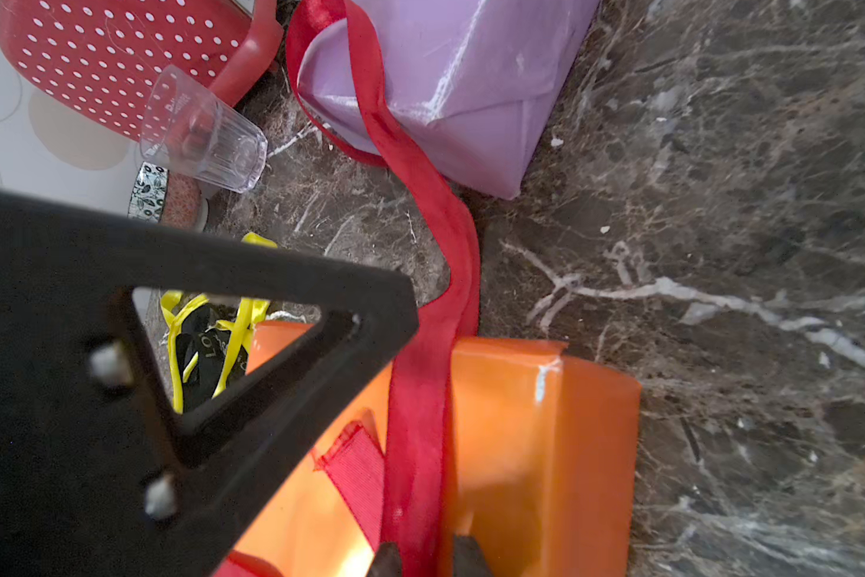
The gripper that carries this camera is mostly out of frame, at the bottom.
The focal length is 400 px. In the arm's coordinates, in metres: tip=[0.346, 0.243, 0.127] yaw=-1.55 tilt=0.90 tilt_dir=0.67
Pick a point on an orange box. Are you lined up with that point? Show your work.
Orange box: pixel (544, 411)
Where the gripper would land if lowered straight down: (445, 552)
Gap right in the picture ≈ 0.028 m
Gap up in the picture ≈ 0.032 m
Picture right, in the arm's axes = (cos(yaw), sin(yaw)) = (cos(-1.55), sin(-1.55)) = (0.021, -1.000)
Picture up, in the arm's axes = (-sin(yaw), cos(yaw)) = (1.000, 0.021)
Move = gap right · picture right + gap up · picture up = 0.028 · (0.021, -1.000) + 0.032 · (1.000, 0.021) = (0.033, -0.027) m
Goal = tip + move = (0.346, 0.243) + (0.033, -0.027) = (0.379, 0.216) m
Length of the move = √(0.033² + (-0.027)²) = 0.043 m
Lined up (within 0.02 m)? 0.043 ≥ 0.02, so no
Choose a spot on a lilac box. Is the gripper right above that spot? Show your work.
Lilac box: pixel (481, 45)
Where the gripper would land if lowered straight down: (445, 552)
Gap right in the picture ≈ -0.004 m
Gap up in the picture ≈ 0.175 m
Picture right, in the arm's axes = (cos(yaw), sin(yaw)) = (cos(-1.55), sin(-1.55)) = (0.021, -1.000)
Picture up, in the arm's axes = (-sin(yaw), cos(yaw)) = (1.000, 0.021)
Move = gap right · picture right + gap up · picture up = -0.004 · (0.021, -1.000) + 0.175 · (1.000, 0.021) = (0.175, 0.008) m
Goal = tip + move = (0.346, 0.243) + (0.175, 0.008) = (0.521, 0.251) m
Length of the move = √(0.175² + 0.008²) = 0.175 m
Lined up (within 0.02 m)? 0.175 ≥ 0.02, so no
